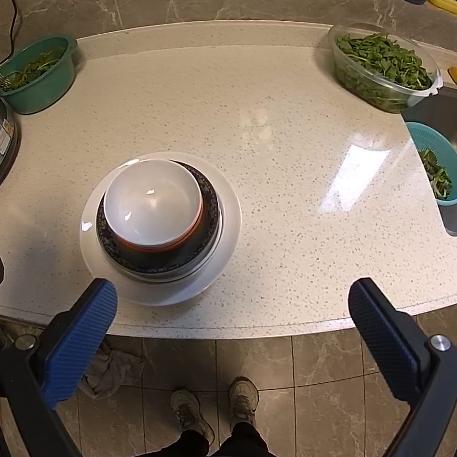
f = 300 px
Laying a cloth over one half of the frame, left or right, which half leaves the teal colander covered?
right

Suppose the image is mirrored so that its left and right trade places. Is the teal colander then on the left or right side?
left

